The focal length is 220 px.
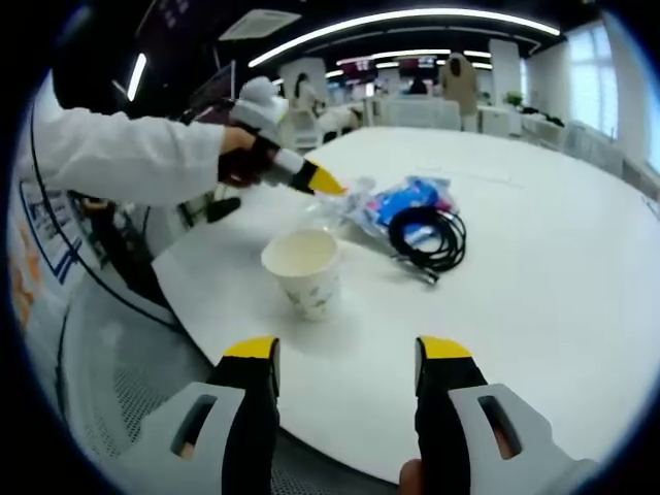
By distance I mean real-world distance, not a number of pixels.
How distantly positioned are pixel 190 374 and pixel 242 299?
13.0 centimetres

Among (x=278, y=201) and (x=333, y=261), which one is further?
(x=278, y=201)

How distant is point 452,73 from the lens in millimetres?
1758

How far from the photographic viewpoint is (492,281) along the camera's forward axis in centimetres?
21.8

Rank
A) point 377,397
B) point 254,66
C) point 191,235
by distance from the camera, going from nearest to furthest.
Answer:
point 377,397 → point 191,235 → point 254,66

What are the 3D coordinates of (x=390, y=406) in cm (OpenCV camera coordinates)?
(4.0, 13.9, 14.1)

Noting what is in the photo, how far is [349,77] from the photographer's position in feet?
9.832

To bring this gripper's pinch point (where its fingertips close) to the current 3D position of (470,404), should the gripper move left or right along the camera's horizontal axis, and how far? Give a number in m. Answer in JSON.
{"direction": "right", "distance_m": 0.029}

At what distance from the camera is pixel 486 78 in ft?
10.649

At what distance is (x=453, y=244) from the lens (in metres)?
0.262

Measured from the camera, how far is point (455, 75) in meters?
1.753

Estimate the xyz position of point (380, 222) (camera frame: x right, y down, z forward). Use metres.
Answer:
(0.052, -0.026, 0.303)

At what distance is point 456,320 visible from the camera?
7.60 inches

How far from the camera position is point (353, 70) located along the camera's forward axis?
286.4cm

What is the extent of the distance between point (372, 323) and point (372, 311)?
1.4cm

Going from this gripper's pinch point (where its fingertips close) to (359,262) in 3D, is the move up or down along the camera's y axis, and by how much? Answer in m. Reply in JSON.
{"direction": "up", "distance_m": 0.026}

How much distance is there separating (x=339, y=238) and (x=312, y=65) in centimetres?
518.3

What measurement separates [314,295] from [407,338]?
10.0cm

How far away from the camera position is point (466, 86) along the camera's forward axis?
1.755 metres

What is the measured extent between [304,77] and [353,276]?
375.7 cm

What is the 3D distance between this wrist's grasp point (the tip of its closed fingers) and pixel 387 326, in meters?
0.091

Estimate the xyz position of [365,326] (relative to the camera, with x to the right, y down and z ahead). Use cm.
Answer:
(2.4, 8.8, 21.1)

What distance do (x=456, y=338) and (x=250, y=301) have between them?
0.808 feet

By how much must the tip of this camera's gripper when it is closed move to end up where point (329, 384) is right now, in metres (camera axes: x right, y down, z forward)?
(-0.023, 0.074, 0.039)

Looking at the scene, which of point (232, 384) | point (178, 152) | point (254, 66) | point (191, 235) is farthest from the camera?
point (254, 66)

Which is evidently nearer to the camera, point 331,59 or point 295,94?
point 295,94

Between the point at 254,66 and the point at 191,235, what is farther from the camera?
the point at 254,66
